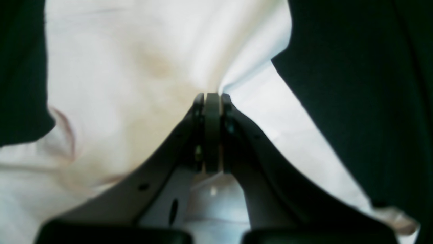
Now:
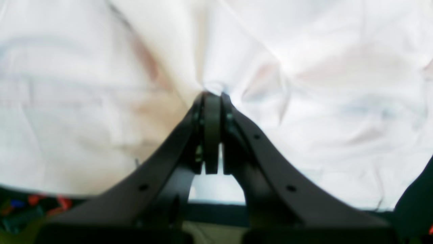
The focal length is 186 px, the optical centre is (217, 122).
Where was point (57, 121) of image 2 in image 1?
out of view
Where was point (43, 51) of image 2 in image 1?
out of view
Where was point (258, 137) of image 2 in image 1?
on the gripper
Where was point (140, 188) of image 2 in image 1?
on the gripper
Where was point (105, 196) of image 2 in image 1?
on the gripper
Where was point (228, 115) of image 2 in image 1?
on the gripper
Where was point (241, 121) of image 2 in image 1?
on the gripper
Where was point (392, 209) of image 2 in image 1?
out of view
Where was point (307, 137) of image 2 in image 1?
out of view
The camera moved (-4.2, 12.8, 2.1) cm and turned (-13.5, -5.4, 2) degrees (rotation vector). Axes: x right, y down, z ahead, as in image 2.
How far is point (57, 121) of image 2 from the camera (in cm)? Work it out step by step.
Same point in image 1: out of view, so can't triangulate
Estimated depth ≈ 15.9 cm
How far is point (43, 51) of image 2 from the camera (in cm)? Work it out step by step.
Same point in image 1: out of view, so can't triangulate
Estimated depth ≈ 14.1 cm
